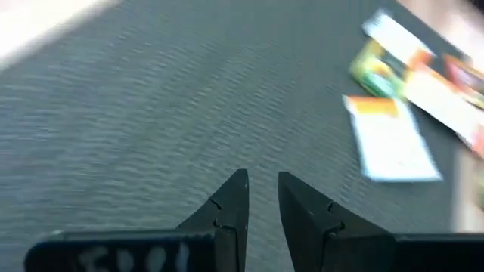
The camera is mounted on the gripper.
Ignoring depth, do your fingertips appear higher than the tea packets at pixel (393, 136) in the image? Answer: No.
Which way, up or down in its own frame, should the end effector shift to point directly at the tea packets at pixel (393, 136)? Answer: Down.
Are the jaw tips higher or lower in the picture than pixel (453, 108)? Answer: Lower.
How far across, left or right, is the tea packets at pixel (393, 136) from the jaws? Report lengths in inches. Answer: Right: 5.2 inches.
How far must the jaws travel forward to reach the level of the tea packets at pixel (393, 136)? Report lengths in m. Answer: 0.122 metres.
